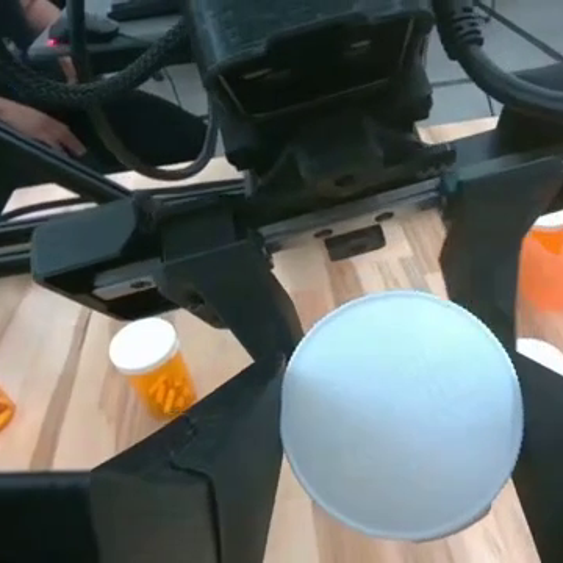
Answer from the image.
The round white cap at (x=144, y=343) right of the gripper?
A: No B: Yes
A: No
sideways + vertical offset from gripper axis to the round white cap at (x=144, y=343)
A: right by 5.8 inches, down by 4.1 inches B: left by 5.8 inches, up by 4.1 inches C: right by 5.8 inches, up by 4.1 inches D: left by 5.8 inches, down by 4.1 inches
D: left by 5.8 inches, down by 4.1 inches
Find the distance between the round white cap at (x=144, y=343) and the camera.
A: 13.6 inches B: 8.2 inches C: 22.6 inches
A: 13.6 inches
